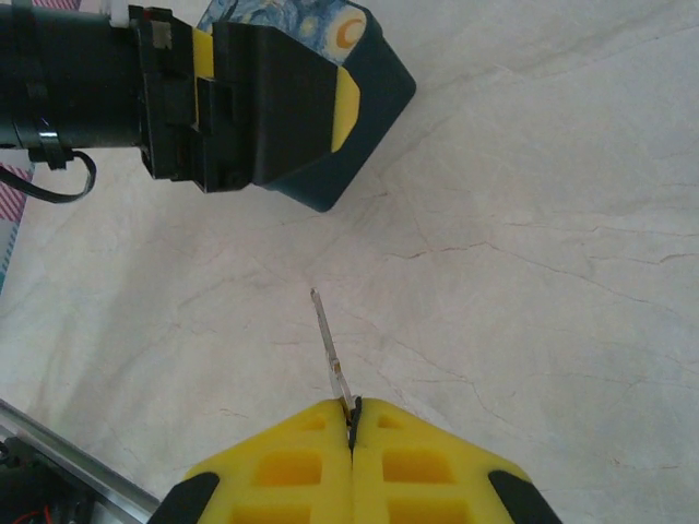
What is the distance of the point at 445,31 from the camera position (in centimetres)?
31.6

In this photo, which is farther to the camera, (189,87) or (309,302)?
(309,302)

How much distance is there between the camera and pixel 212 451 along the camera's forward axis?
353mm

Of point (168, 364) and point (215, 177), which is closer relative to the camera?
point (215, 177)

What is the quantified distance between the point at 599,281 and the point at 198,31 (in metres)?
0.23

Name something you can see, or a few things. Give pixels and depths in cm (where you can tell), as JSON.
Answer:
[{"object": "key", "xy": [330, 347]}, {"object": "painted tin", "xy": [371, 104], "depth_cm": 29.5}]

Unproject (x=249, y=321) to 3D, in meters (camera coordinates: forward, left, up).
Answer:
(0.361, 0.080, -0.049)

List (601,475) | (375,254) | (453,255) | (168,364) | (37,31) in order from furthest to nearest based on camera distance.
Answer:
(168,364)
(375,254)
(453,255)
(601,475)
(37,31)

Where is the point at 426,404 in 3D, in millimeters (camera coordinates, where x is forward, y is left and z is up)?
(268, -51, -88)

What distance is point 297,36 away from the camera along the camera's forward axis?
0.941 ft

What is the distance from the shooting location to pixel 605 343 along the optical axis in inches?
8.82

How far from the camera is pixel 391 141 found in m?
0.32

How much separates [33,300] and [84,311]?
139 millimetres

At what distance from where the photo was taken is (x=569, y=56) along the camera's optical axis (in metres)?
0.26

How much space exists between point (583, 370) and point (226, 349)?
26.9cm

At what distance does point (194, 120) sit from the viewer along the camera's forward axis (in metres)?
0.17

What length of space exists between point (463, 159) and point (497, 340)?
4.74 inches

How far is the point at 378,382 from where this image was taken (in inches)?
11.34
